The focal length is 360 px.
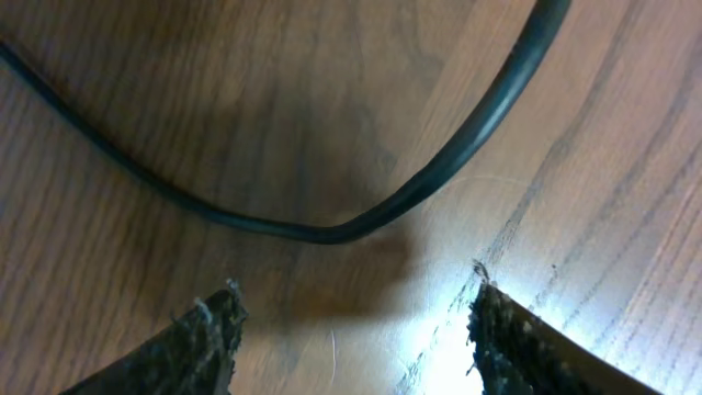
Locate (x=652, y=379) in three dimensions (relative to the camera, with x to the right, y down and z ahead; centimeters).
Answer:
(10.7, 6.4, 12.4)

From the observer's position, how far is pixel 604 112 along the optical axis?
0.12 metres

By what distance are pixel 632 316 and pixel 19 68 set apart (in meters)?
0.22

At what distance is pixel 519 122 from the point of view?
12.1 cm

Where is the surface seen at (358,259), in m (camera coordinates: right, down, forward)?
(0.004, 0.021, 0.121)

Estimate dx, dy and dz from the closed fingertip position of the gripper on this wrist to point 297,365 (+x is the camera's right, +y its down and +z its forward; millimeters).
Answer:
(-17, 23, 26)

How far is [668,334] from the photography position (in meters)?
0.12

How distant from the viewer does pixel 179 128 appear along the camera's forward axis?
4.65 inches

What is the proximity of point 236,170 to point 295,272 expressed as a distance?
40mm

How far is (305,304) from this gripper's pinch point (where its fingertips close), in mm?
29

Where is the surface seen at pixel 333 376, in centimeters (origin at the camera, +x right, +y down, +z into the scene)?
(-0.5, 6.2, 12.1)

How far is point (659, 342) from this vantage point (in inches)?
4.89

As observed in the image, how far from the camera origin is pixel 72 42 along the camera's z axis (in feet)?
0.38

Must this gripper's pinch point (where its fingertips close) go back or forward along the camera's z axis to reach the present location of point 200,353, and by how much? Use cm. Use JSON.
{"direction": "back", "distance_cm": 3.0}

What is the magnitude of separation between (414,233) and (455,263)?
18 millimetres

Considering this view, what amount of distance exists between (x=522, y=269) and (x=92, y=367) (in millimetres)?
150

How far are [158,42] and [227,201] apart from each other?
57 mm

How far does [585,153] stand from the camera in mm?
122

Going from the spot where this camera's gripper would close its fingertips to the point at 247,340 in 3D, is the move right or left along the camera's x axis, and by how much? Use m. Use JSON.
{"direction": "left", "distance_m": 0.034}

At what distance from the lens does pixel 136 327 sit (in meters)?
0.12

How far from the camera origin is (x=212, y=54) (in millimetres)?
118

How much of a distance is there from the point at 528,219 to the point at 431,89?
56 mm
